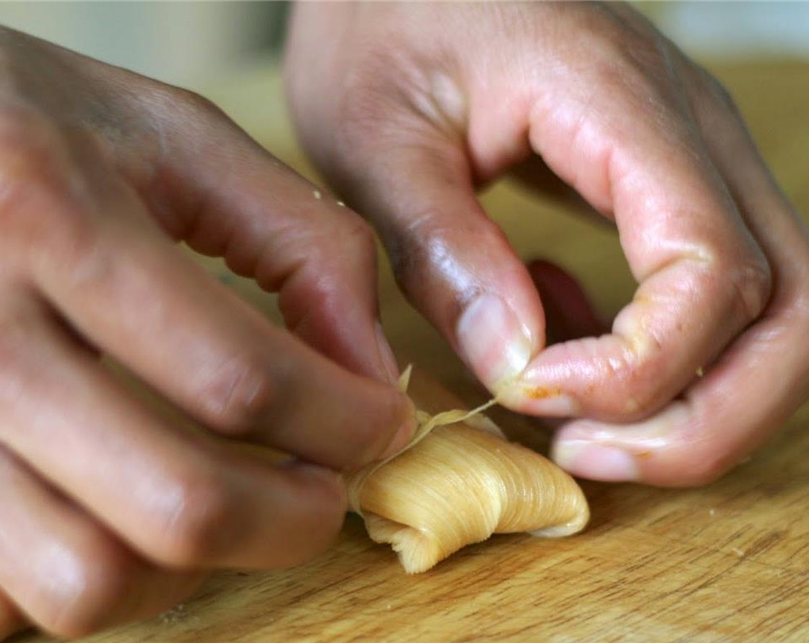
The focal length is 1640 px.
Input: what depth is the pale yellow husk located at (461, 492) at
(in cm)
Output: 30.0
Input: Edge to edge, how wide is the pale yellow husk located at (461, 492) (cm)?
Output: 2.4
